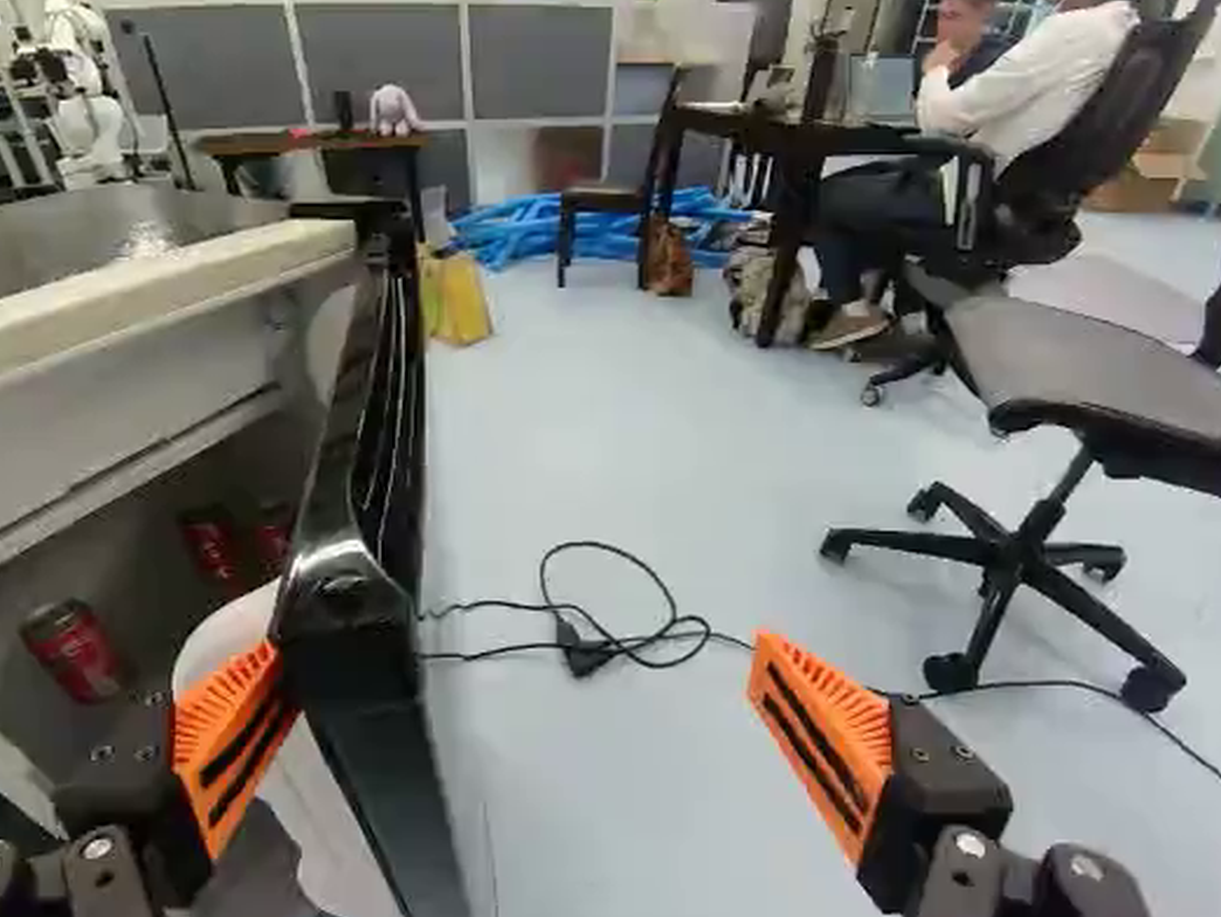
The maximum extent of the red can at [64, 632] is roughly 11 cm.
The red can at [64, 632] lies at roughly 51 cm from the camera.
